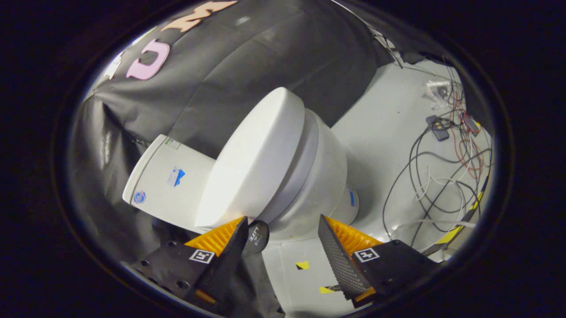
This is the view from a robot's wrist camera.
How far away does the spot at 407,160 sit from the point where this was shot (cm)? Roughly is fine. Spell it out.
Thirty-two centimetres.
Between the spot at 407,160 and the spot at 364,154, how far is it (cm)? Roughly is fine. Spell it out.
Seventeen centimetres.
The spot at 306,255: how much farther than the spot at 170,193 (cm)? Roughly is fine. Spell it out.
Nine centimetres.
